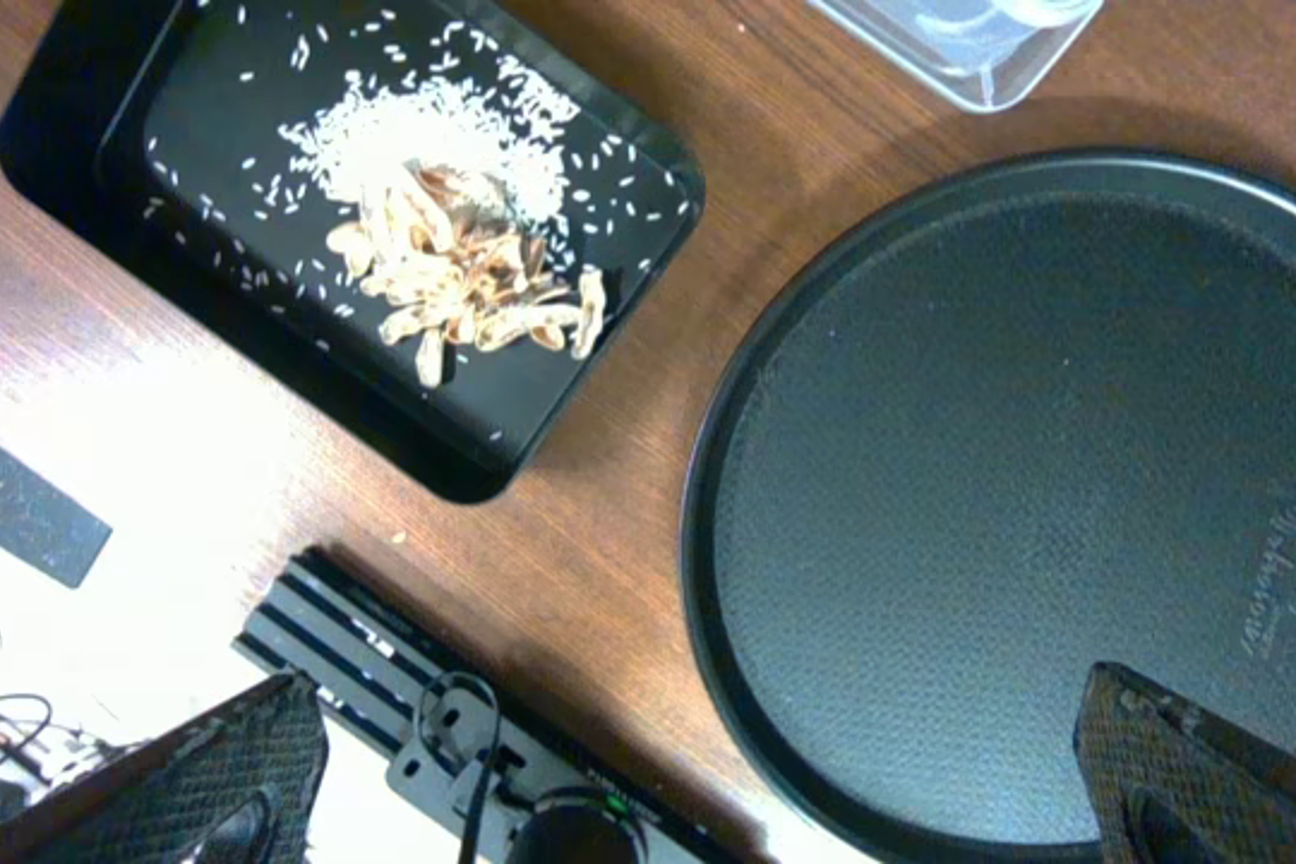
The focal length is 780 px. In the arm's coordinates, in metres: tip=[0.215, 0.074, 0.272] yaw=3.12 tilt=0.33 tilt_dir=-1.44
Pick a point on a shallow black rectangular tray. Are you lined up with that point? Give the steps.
Shallow black rectangular tray: pixel (133, 80)
Spot straight below the gripper: (737, 429)
Gap right in the image: about -0.289 m
Gap up in the image: about 0.162 m
Image right, in the arm's axes = (cos(yaw), sin(yaw)) = (cos(3.12), sin(3.12)) = (-1.000, 0.022)
Image up, in the arm's axes = (-sin(yaw), cos(yaw)) = (-0.022, -1.000)
Move = gap right * image right + gap up * image up = -0.289 * (-1.000, 0.022) + 0.162 * (-0.022, -1.000) = (0.285, -0.168) m
Target = tip + move = (0.215, 0.074) + (0.285, -0.168) = (0.500, -0.094) m
Distance to move = sqrt(0.285^2 + (-0.168)^2) = 0.331 m
Lined up (within 0.02 m)? 0.331 >= 0.02, so no
